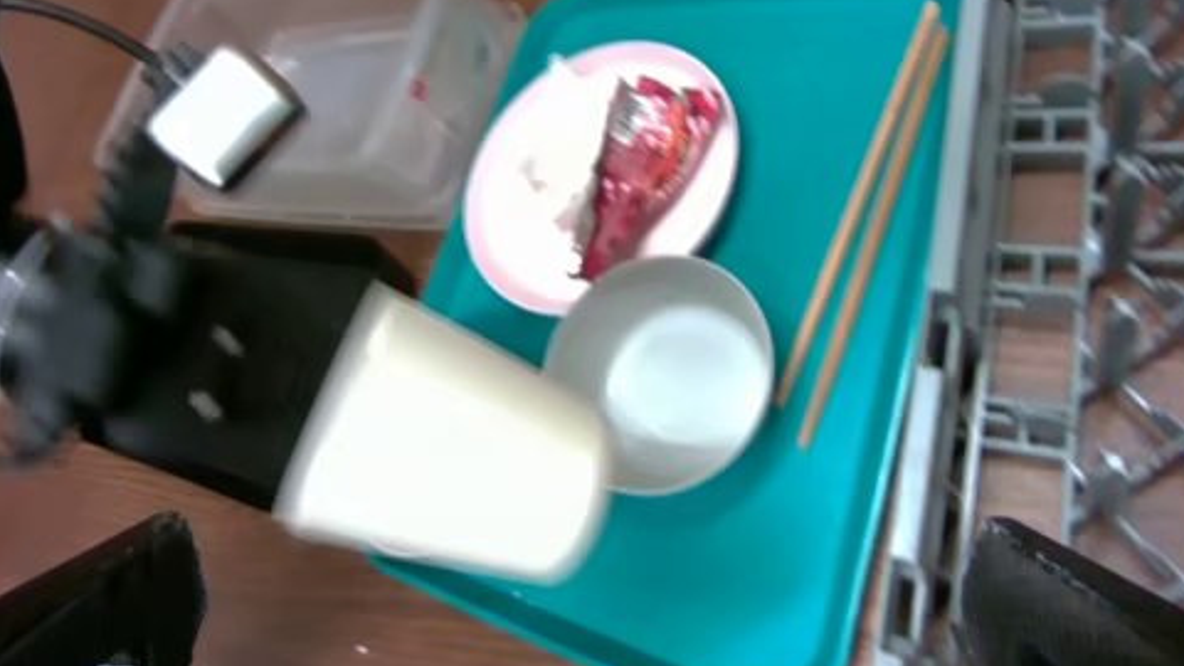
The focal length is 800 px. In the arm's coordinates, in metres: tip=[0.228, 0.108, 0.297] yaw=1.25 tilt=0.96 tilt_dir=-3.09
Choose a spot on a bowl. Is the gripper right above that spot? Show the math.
Bowl: at (662, 346)
Where the gripper would land: (905, 619)
Gap right in the image ≈ -0.104 m
Gap up in the image ≈ 0.138 m
Image right, in the arm's axes = (cos(yaw), sin(yaw)) = (cos(1.25), sin(1.25)) = (0.315, 0.949)
Image up, in the arm's axes = (-sin(yaw), cos(yaw)) = (-0.949, 0.315)
Move = gap right × image right + gap up × image up = -0.104 × (0.315, 0.949) + 0.138 × (-0.949, 0.315) = (-0.164, -0.055) m
New position = tip + move = (0.228, 0.108) + (-0.164, -0.055) = (0.064, 0.053) m
Length of the move = √((-0.164)² + (-0.055)²) = 0.173 m
Lined up (within 0.02 m)? 0.173 ≥ 0.02, so no
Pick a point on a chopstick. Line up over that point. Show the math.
Chopstick: at (896, 99)
Where the gripper would land: (905, 619)
Gap right in the image ≈ 0.035 m
Gap up in the image ≈ 0.255 m
Image right, in the arm's axes = (cos(yaw), sin(yaw)) = (cos(1.25), sin(1.25)) = (0.315, 0.949)
Image up, in the arm's axes = (-sin(yaw), cos(yaw)) = (-0.949, 0.315)
Move = gap right × image right + gap up × image up = 0.035 × (0.315, 0.949) + 0.255 × (-0.949, 0.315) = (-0.231, 0.114) m
New position = tip + move = (0.228, 0.108) + (-0.231, 0.114) = (-0.003, 0.222) m
Length of the move = √((-0.231)² + 0.114²) = 0.258 m
Lined up already (within 0.02 m)? 0.258 ≥ 0.02, so no
